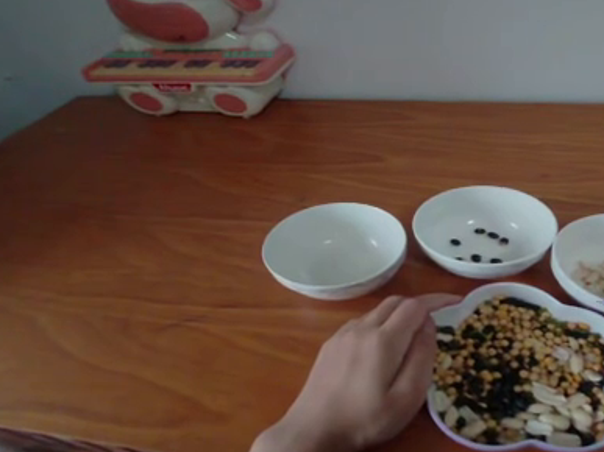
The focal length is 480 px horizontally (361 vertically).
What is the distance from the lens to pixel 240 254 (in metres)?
0.501

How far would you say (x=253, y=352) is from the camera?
400 millimetres

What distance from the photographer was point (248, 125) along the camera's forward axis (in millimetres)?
742

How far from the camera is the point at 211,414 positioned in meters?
0.366

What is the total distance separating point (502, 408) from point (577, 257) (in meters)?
0.180

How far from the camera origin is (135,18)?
680 millimetres

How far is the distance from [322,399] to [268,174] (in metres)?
0.388

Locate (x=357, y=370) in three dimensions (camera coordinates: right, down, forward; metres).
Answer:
(0.036, 0.117, 0.303)

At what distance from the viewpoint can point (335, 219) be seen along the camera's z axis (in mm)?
433

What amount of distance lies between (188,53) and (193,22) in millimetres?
76

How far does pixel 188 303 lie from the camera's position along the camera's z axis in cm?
46.1

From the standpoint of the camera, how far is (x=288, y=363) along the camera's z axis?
0.387 metres

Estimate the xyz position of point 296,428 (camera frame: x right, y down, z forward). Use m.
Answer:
(-0.001, 0.157, 0.300)

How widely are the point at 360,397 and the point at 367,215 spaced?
0.197m

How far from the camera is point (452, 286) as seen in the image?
412mm

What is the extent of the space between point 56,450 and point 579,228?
3.147ft

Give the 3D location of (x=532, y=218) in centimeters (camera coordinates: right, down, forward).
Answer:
(19.9, -0.8, 38.7)
